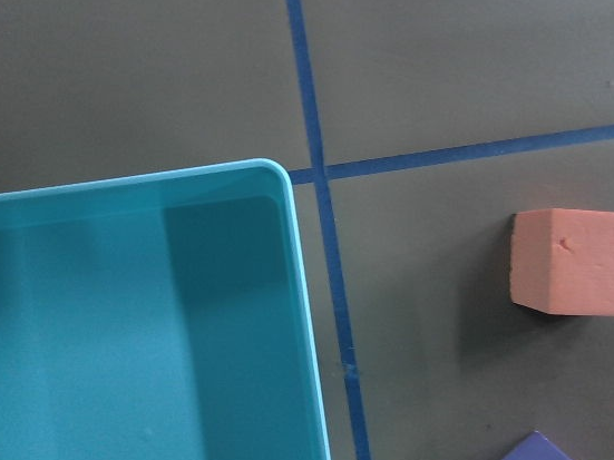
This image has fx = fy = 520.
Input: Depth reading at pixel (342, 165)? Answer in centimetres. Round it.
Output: about 34 cm
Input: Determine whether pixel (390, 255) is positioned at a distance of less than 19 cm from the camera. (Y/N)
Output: N
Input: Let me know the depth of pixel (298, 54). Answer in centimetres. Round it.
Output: about 34 cm
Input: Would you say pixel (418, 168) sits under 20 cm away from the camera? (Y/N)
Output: N
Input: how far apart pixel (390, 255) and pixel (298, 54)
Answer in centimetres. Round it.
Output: about 15 cm
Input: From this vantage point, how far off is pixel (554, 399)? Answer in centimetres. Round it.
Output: about 34 cm
